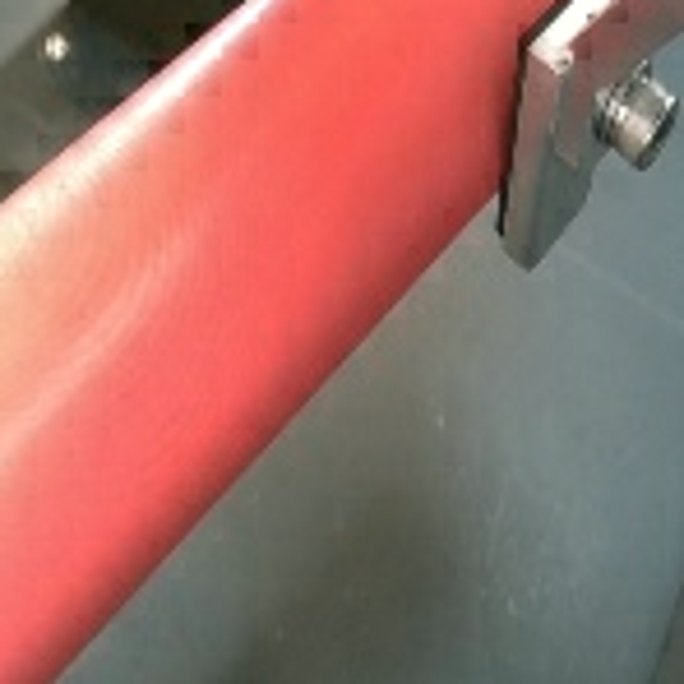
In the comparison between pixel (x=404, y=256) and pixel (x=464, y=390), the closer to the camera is pixel (x=404, y=256).
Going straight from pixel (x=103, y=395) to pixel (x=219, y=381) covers 1.6 centimetres.
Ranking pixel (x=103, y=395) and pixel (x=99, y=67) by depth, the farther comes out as pixel (x=99, y=67).
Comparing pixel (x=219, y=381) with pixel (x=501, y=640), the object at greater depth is pixel (x=501, y=640).
